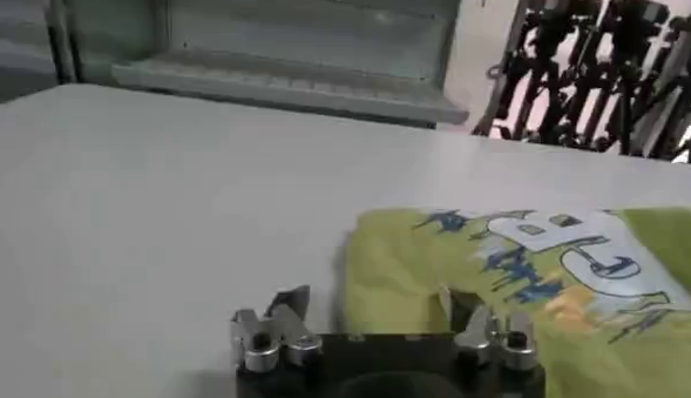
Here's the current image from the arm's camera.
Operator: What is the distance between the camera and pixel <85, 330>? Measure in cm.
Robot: About 18.3 cm
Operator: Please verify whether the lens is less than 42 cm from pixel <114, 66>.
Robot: No
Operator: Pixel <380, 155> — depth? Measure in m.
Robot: About 0.464 m
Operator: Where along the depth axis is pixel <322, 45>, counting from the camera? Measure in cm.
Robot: About 129.6 cm
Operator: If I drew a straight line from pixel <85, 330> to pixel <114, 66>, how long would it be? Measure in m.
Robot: About 0.975 m
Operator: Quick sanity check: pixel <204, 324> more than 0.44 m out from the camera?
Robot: No
